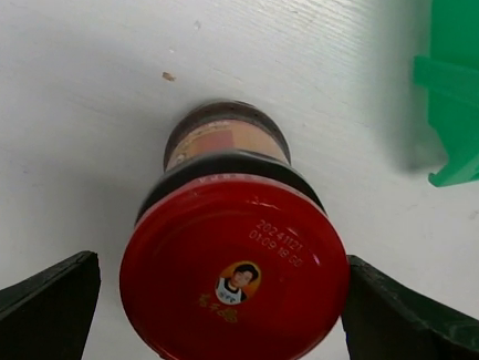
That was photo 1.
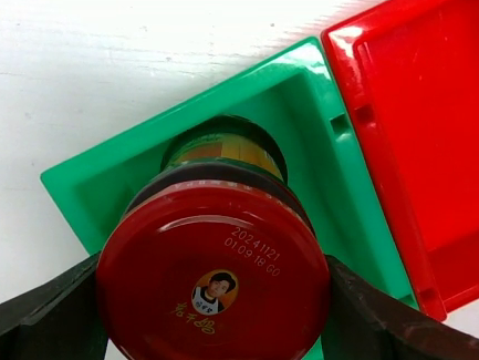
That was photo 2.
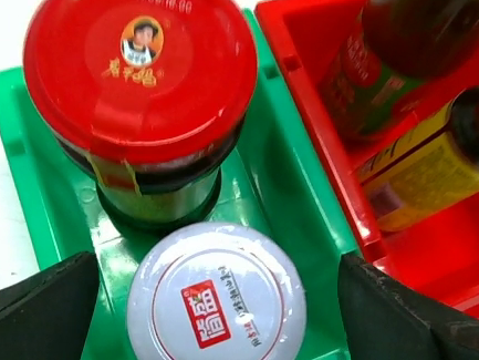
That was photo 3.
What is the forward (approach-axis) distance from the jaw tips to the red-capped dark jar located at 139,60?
2.7 cm.
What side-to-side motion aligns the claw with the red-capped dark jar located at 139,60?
Left by 2.0 cm.
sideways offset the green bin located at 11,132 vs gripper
Left by 8.2 cm.
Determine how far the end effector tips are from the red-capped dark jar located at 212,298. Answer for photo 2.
3.3 cm.
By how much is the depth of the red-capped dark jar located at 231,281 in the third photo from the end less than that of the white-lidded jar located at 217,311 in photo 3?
2.5 cm.
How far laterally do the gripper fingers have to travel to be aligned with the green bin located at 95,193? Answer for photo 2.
Left by 5.1 cm.
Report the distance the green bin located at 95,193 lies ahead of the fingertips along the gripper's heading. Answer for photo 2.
3.8 cm.
